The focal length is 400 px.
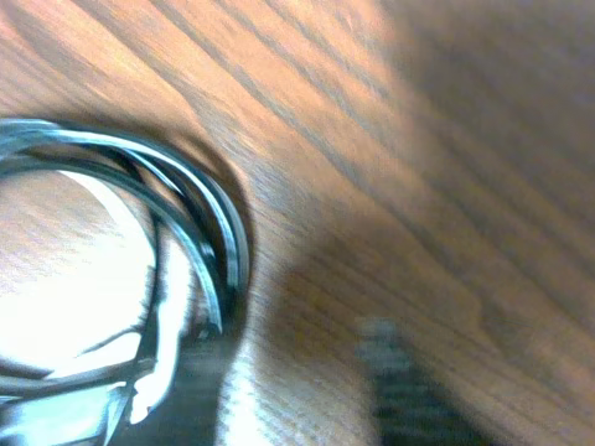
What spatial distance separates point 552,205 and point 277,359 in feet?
0.32

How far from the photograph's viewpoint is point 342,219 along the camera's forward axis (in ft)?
0.41

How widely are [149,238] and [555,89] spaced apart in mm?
136

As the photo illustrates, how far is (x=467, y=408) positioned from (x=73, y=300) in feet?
0.41

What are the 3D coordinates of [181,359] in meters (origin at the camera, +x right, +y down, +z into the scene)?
(-0.036, 0.042, 0.123)

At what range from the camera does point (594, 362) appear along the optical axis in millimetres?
123

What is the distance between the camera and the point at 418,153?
0.13m

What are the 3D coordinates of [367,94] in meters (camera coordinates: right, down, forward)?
(0.022, -0.041, 0.127)

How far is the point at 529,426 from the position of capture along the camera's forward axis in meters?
0.12

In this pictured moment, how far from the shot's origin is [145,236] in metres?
0.12

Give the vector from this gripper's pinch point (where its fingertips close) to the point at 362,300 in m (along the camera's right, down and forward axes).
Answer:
(0.022, -0.011, 0.029)

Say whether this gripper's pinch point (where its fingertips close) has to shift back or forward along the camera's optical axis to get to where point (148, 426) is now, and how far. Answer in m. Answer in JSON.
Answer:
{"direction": "back", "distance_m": 0.033}

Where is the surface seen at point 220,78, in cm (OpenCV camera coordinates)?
(-2.5, -4.6, 12.7)

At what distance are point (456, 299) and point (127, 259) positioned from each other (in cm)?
10.3

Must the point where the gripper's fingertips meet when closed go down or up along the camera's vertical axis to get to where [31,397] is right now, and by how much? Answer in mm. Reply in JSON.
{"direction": "down", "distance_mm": 19}

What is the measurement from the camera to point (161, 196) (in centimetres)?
12.5

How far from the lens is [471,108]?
0.13 metres

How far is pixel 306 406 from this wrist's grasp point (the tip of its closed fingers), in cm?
3.5

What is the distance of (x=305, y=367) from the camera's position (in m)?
0.12

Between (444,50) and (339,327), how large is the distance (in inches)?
3.69

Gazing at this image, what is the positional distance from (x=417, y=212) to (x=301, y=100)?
50mm

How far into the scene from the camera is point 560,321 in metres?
0.12
